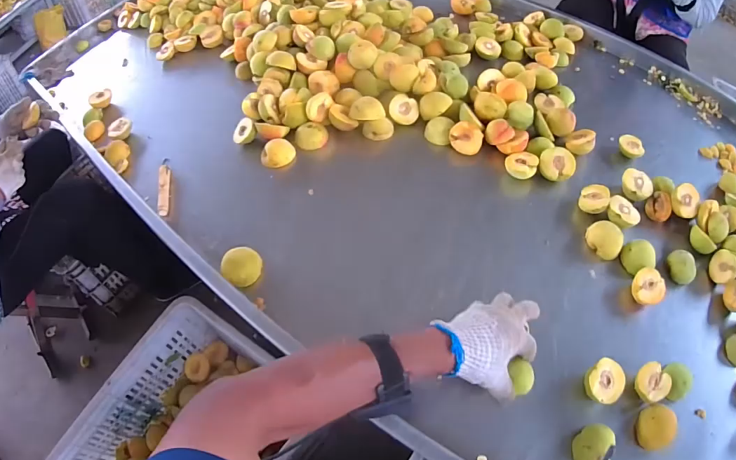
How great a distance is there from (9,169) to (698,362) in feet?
4.449

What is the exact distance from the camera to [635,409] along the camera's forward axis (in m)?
0.486

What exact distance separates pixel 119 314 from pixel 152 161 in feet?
1.719

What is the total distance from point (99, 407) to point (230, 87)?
771mm

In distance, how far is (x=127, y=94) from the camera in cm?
101.4

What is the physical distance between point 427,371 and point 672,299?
18.62 inches

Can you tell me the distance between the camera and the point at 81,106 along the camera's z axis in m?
0.984

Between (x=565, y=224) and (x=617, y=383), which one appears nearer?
(x=617, y=383)

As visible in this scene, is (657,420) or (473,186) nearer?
(657,420)

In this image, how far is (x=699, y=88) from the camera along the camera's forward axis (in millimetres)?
897

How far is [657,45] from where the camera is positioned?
1.139 meters

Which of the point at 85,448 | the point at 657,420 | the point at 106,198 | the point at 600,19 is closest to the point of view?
the point at 657,420

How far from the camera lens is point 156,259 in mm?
1054

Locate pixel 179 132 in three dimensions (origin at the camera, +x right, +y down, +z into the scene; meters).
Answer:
(-0.424, -0.218, 0.890)

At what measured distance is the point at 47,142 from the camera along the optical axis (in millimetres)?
949

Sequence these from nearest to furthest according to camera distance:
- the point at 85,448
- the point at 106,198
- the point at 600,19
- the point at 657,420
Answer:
1. the point at 657,420
2. the point at 85,448
3. the point at 106,198
4. the point at 600,19

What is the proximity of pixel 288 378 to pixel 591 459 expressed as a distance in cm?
38.8

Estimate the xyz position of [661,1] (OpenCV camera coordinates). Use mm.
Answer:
(1039, -802, 1100)

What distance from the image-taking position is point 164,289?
1.111 metres

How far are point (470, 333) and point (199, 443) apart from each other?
29.6 cm

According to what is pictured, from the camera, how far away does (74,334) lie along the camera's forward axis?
104.5cm

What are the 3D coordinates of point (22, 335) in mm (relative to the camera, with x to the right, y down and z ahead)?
(-1114, 347, 1032)

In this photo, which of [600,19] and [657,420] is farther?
[600,19]
